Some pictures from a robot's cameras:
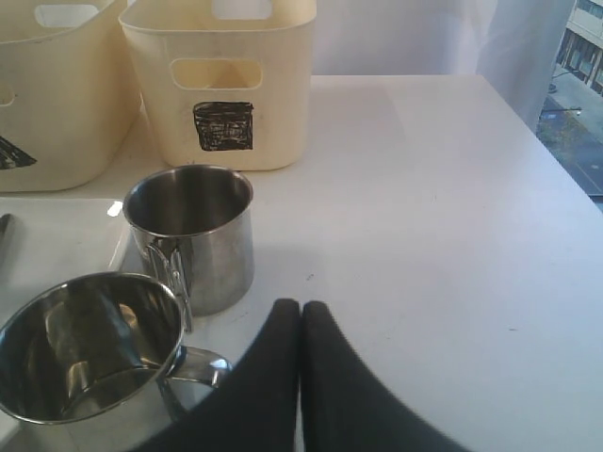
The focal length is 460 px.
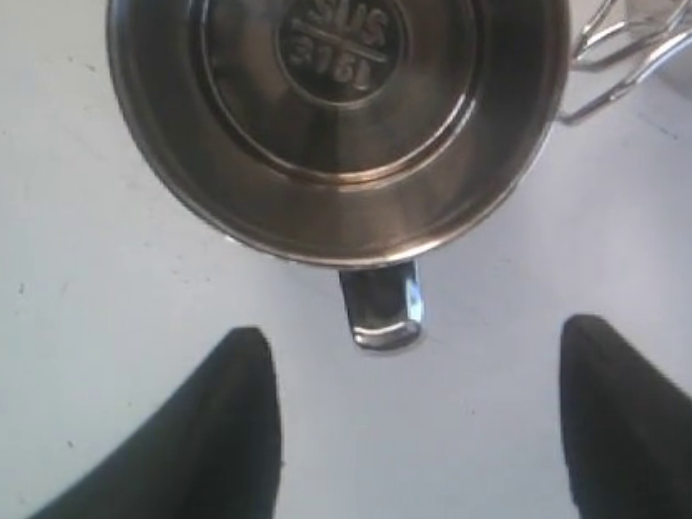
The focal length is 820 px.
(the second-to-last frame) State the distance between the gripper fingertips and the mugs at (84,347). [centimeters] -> 22.3 cm.
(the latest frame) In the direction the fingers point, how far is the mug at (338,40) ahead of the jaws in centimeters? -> 11.8 cm.
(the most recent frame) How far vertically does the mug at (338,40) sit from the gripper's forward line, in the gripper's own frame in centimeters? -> 4.1 cm up.
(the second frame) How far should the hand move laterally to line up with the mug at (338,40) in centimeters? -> 1.6 cm to the left.
